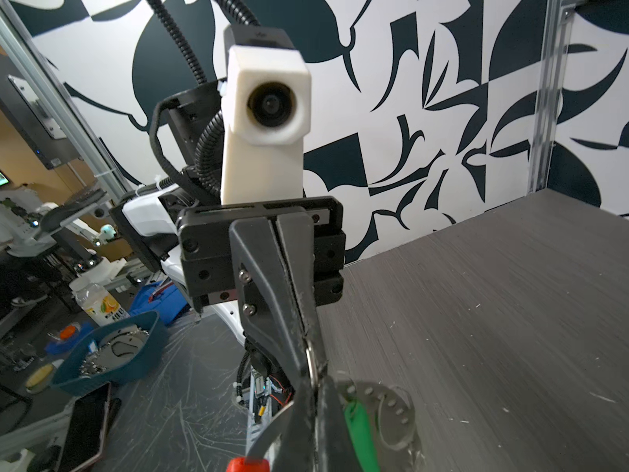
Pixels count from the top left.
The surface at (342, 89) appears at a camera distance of 58.8 cm.
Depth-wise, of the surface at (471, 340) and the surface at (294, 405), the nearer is the surface at (294, 405).
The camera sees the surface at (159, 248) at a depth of 44.0 cm.
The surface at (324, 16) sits 52.4 cm from the camera.
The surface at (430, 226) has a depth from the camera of 79.0 cm.
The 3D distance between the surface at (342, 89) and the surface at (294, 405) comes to 62.2 cm.
